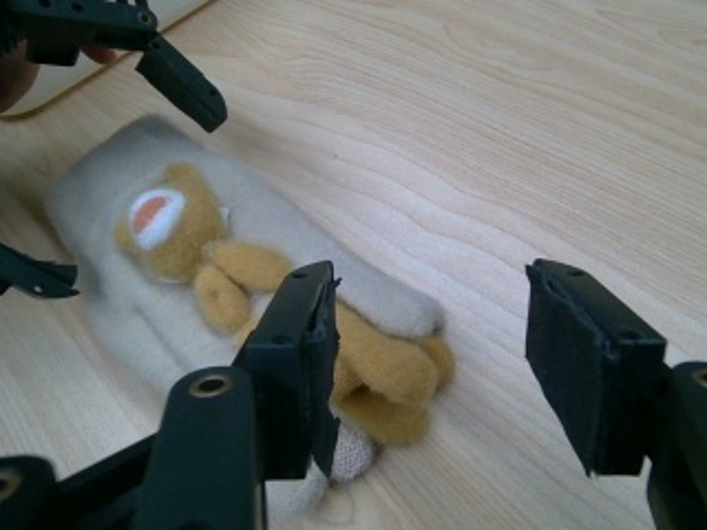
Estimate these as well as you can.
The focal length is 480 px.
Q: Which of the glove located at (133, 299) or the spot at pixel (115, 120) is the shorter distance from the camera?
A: the glove located at (133, 299)
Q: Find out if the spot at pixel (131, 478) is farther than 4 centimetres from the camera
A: yes
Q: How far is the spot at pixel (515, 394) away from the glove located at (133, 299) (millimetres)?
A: approximately 148 millimetres
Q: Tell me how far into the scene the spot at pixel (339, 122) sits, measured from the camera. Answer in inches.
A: approximately 10.7 inches
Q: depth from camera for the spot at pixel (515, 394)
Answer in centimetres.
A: approximately 17.5 centimetres
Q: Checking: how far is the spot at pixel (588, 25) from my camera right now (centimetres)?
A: approximately 27.5 centimetres
